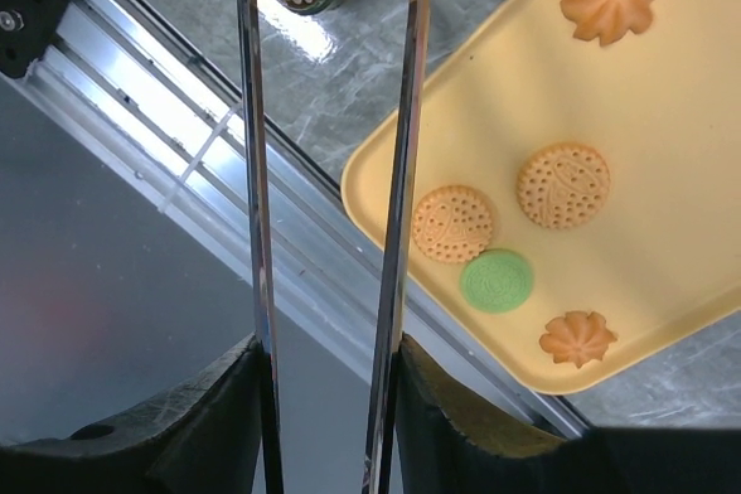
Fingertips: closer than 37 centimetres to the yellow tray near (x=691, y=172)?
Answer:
Yes.
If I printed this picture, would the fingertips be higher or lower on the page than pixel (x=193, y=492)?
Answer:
Higher.
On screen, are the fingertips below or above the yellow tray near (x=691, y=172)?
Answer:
Below.
